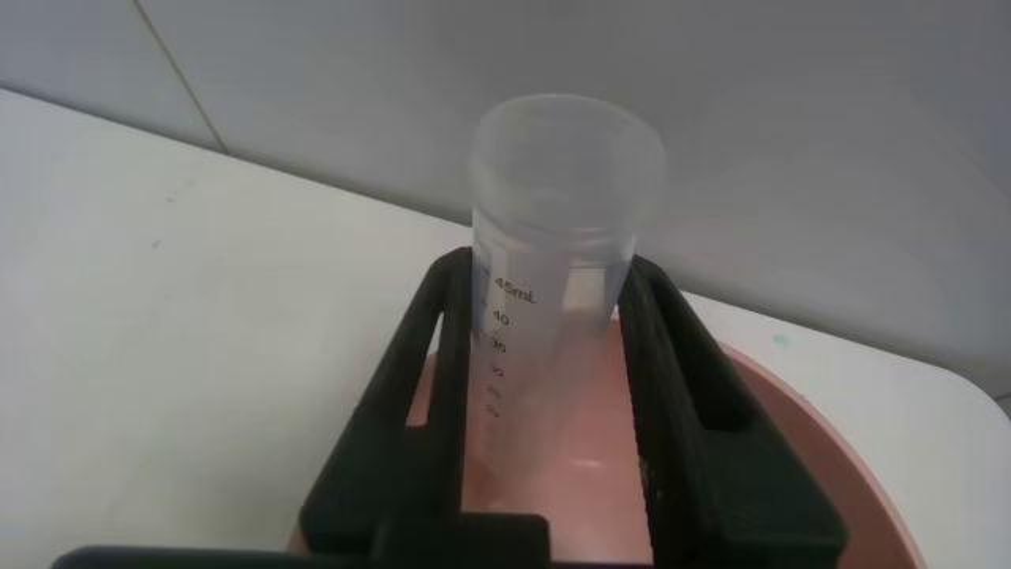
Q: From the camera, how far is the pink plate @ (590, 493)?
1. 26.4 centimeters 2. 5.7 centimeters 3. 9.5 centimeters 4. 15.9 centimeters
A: 4.
